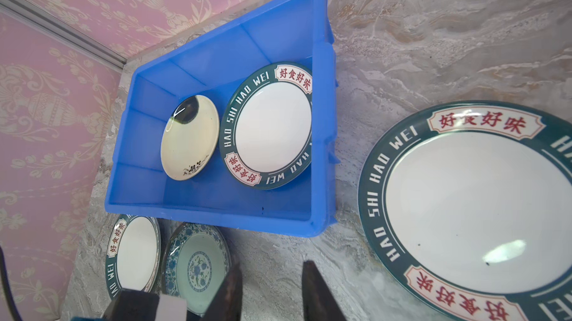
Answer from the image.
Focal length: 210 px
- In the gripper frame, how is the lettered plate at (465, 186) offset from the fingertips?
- Right by 7.3 inches, down by 1.2 inches, forward by 4.0 inches.
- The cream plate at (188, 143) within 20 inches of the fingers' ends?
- Yep.
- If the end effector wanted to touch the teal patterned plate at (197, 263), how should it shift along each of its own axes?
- Left by 4.6 inches, down by 8.5 inches, forward by 6.7 inches.
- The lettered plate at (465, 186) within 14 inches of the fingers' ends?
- Yep.
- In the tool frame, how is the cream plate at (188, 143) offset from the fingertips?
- Left by 6.0 inches, down by 3.2 inches, forward by 12.2 inches.
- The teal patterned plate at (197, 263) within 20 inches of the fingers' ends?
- Yep.
